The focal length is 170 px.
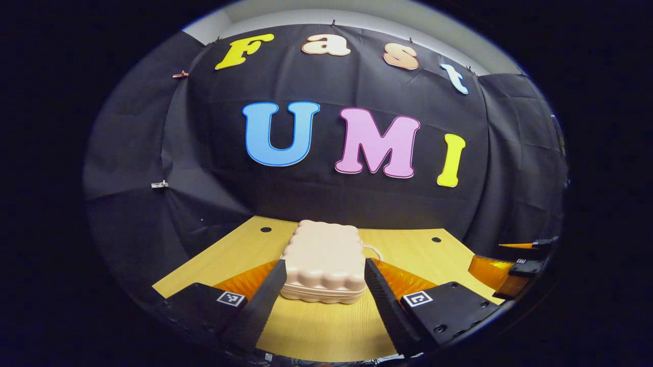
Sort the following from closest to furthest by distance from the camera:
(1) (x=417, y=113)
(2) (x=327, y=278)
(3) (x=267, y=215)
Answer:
(2) (x=327, y=278), (1) (x=417, y=113), (3) (x=267, y=215)

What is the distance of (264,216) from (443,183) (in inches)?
38.21

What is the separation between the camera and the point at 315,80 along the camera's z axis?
56.4cm

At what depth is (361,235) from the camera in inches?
29.26

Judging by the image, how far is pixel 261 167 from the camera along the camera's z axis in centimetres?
69.8

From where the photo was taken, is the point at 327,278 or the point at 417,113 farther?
the point at 417,113

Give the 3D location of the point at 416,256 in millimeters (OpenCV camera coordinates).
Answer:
(385, 333, 556)

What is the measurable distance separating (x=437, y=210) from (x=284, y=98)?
0.99 metres

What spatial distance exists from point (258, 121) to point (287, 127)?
142 millimetres

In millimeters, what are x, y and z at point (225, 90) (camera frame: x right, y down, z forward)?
(-493, -545, 562)

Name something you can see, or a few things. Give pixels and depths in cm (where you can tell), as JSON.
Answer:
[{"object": "wooden table", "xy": [326, 326]}, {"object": "pale pink scalloped suitcase", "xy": [321, 245], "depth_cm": 41.3}]

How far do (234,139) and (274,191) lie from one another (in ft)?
1.13

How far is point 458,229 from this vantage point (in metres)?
0.77

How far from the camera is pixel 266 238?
64.3cm

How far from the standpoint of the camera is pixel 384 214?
76.4 centimetres

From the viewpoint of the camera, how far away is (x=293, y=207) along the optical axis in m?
0.78

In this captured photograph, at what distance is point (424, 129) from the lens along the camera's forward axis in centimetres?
60.4

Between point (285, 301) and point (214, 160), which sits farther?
point (214, 160)
